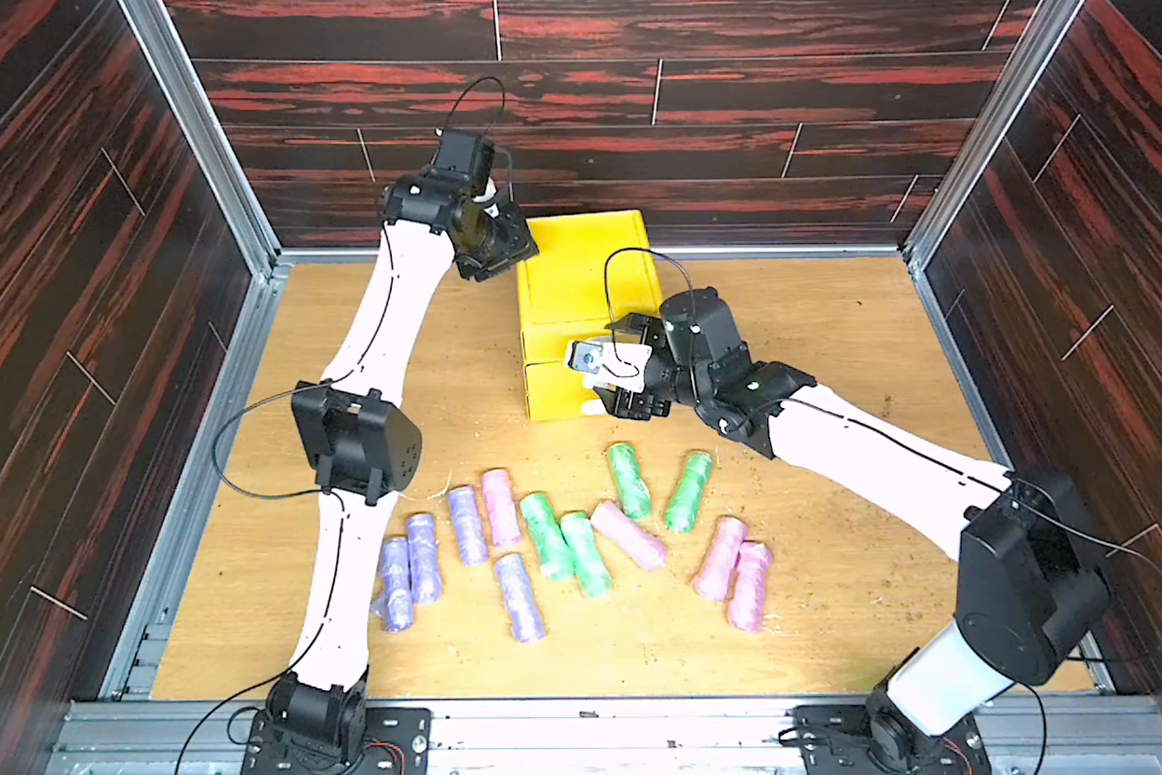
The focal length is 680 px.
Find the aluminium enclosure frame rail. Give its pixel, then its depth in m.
(1099, 753), 0.745 m
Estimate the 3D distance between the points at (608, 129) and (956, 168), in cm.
56.4
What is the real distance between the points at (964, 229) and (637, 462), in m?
0.709
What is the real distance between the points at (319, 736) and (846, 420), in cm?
56.9
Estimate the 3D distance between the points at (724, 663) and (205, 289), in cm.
92.3
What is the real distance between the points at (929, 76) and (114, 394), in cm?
118.6
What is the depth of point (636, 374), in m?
0.730
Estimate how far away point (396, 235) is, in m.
0.662
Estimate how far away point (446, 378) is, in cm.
107.3
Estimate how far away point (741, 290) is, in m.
1.185
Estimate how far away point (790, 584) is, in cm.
86.7
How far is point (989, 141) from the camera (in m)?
1.051
